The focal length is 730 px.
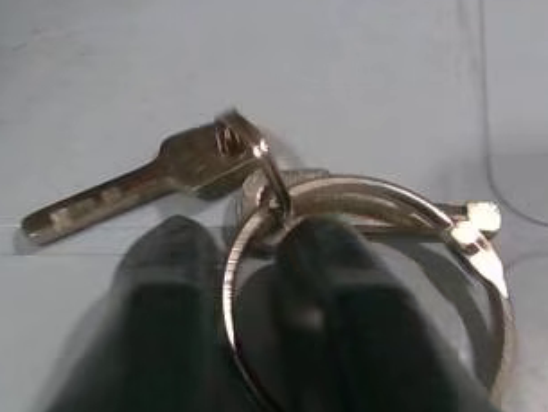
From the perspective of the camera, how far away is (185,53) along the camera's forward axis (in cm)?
13.0

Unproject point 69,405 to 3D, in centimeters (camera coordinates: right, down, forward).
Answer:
(-2.3, 2.2, 7.9)

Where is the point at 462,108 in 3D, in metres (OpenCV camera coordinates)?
(0.031, -0.016, 0.125)

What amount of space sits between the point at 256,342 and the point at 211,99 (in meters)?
0.044

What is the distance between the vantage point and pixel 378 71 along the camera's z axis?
5.09 inches

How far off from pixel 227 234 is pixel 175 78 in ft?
0.100

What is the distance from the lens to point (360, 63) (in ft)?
0.427

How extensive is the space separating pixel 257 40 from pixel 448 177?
4.3cm

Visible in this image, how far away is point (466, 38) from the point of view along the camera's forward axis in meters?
0.135

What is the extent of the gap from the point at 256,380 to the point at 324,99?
5.2 cm

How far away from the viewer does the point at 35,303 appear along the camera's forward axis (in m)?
0.100

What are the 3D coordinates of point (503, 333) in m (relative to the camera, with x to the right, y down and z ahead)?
(0.031, 0.017, 0.101)

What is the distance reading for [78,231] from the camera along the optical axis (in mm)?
108

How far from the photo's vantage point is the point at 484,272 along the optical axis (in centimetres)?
10.6

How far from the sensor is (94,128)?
11.9 centimetres

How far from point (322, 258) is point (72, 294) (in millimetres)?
36

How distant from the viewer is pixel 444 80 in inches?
5.07

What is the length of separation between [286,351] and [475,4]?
8.5cm
